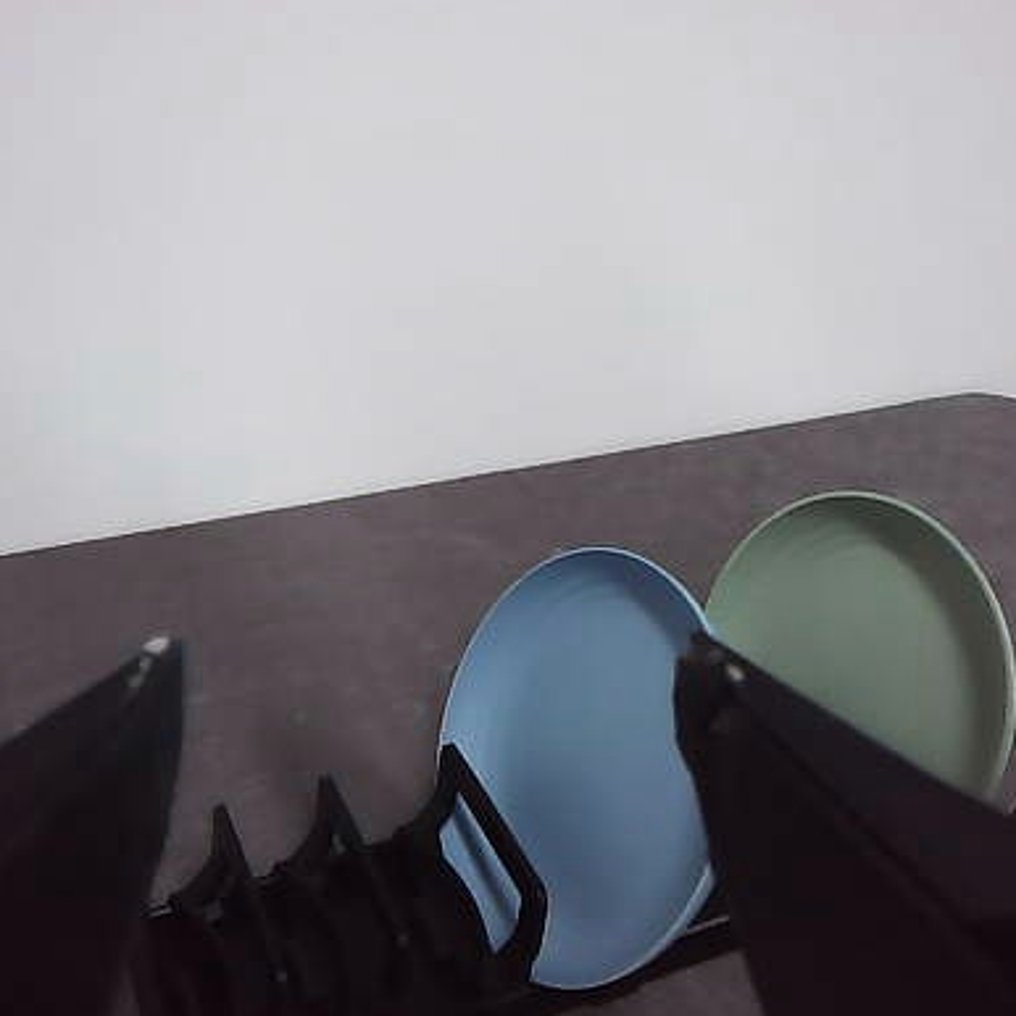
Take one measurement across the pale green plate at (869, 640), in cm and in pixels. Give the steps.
True span ≈ 16.5 cm
Edge pixels: (752, 535), (1014, 696)
Span in the image = √((1014 − 752)² + (696 − 535)²) = 308 px
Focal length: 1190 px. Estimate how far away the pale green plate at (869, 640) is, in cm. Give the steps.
Depth = focal length × true span ÷ span in the image = 1190 × 16.5 ÷ 308 = 63.8 cm
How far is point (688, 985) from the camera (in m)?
0.575
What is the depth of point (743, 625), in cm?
68.0
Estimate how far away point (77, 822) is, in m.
0.101
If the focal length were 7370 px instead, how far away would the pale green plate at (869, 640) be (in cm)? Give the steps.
Depth = focal length × true span ÷ span in the image = 7370 × 16.5 ÷ 308 = 394.8 cm
